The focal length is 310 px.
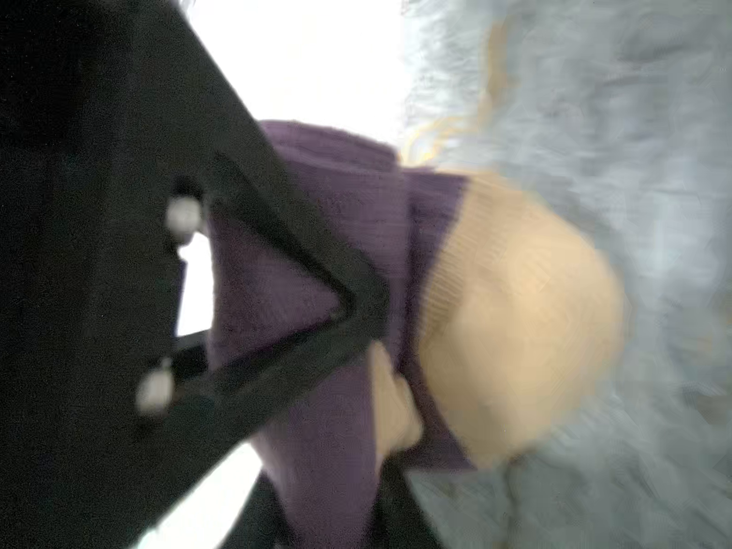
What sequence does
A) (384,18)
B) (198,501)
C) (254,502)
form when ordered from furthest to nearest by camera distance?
1. (198,501)
2. (384,18)
3. (254,502)

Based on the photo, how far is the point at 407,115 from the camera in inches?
4.18

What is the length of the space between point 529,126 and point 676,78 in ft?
0.097

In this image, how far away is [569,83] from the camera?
0.291 ft

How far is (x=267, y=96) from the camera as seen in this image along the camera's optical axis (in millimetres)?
133

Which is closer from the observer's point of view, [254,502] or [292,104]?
[254,502]

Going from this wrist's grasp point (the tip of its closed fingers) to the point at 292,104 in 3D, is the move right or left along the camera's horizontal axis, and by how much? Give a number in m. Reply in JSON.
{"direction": "left", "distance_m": 0.020}

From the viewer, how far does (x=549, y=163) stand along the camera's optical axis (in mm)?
89

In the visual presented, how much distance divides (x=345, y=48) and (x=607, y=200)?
100mm

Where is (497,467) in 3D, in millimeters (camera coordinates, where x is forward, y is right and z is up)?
(88, 34, -48)

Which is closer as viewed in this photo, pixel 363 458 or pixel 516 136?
pixel 363 458

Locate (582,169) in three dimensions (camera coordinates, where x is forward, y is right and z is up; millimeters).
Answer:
(86, 55, 26)

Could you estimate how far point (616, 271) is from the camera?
8.2cm

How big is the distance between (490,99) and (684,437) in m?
0.089

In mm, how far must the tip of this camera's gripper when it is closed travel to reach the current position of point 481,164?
92

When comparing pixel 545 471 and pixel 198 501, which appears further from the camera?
pixel 198 501

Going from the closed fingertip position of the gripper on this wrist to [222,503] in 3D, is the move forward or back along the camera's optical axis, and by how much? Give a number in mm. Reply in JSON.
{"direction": "forward", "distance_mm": 33}

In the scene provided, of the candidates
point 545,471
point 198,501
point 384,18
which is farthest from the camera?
point 198,501

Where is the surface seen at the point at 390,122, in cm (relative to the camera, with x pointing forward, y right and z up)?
(10.9, 0.8, 5.0)

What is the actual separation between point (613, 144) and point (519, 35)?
0.131 ft

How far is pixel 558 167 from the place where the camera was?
0.088 m

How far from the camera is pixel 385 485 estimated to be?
0.072 metres

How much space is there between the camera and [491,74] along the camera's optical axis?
0.097 metres

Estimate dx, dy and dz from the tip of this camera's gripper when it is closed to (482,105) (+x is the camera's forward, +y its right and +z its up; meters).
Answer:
(0.002, 0.047, 0.096)

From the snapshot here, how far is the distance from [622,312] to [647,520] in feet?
0.138

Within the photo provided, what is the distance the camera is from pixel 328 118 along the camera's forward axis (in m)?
0.119
